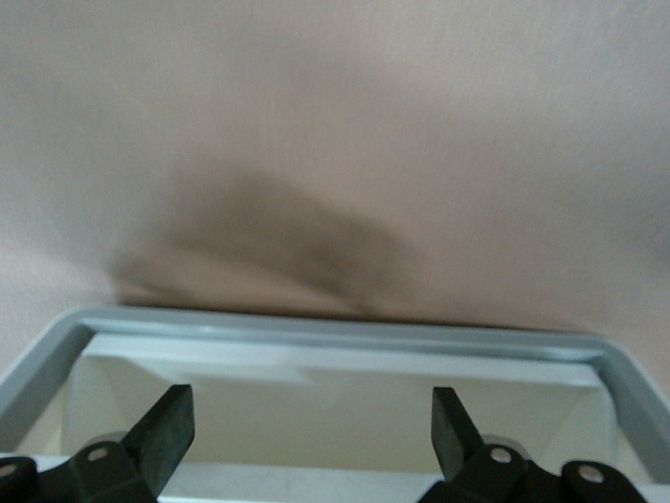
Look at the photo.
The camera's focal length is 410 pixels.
Input: camera distance: the surface at column 553, row 365 less than the surface at column 195, row 459?
Output: Yep
Input: At what distance from the camera does the surface at column 447, row 106 appear? Roughly is fine. Tell me briefly.
Output: Approximately 15 cm.
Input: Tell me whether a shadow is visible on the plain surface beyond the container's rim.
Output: Yes, there is a dark, blurry shadow on that surface.
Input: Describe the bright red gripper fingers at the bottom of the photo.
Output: The gripper fingers at the bottom are black, not bright red.
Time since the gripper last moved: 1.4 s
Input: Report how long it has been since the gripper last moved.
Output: 1.4 s
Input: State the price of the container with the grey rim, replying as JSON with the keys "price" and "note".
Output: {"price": null, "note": "The price can't be told from the photo."}
